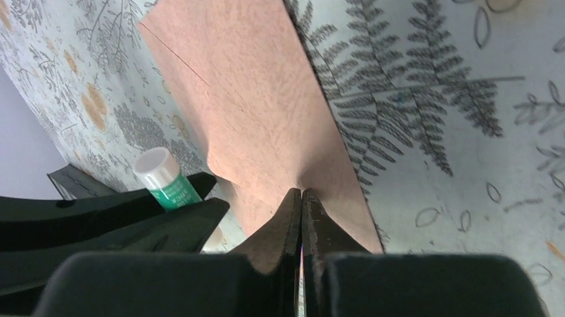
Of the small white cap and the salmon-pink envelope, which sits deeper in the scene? The small white cap
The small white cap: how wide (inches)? About 0.8 inches
